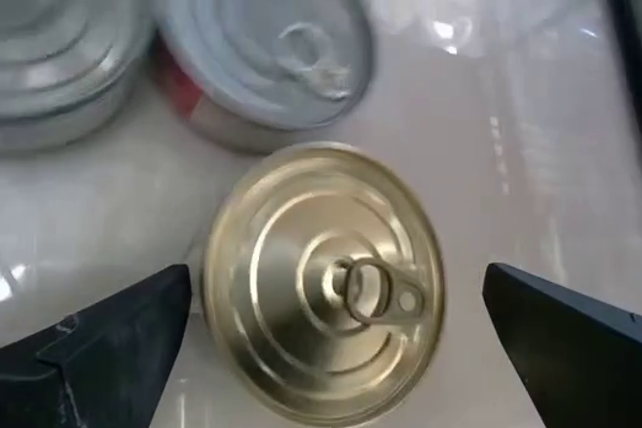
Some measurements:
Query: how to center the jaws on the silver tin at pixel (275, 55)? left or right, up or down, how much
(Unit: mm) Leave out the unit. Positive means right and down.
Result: -23, -61
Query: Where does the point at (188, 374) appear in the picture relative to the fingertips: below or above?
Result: below
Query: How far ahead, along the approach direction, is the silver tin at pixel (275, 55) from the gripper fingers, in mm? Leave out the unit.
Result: 57
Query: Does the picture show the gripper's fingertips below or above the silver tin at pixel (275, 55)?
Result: below
